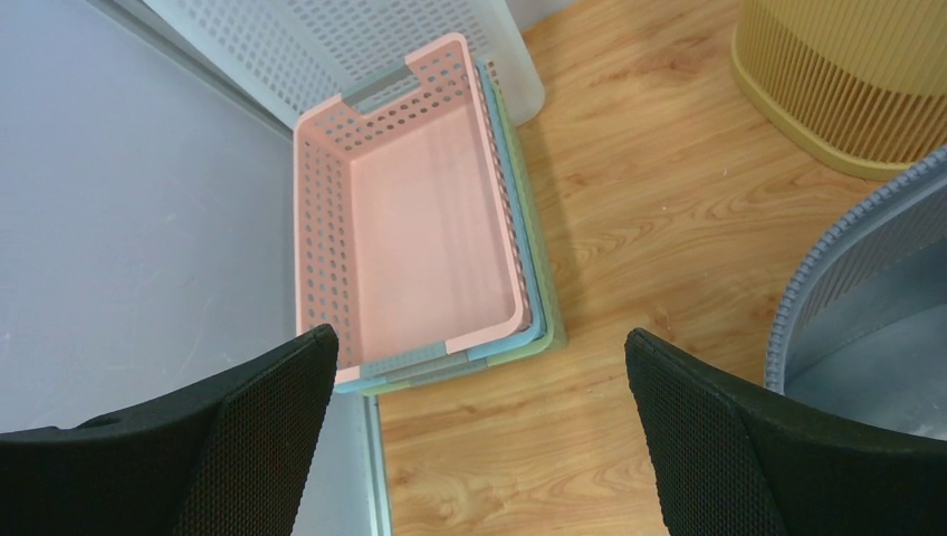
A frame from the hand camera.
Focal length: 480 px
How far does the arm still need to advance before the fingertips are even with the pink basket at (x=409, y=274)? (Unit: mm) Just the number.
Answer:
234
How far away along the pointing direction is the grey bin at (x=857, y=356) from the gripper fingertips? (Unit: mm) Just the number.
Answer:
113
